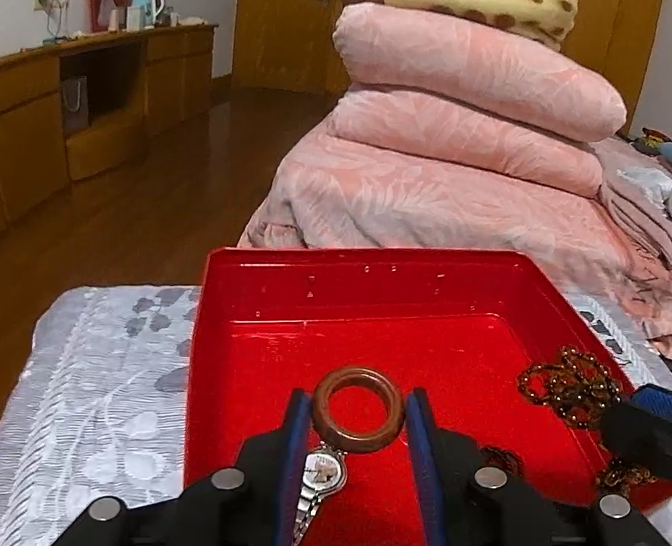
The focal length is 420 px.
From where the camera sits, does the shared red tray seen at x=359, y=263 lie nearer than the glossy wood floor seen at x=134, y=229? Yes
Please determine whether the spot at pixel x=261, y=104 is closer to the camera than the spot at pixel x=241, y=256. No
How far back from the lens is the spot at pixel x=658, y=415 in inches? 3.7 inches
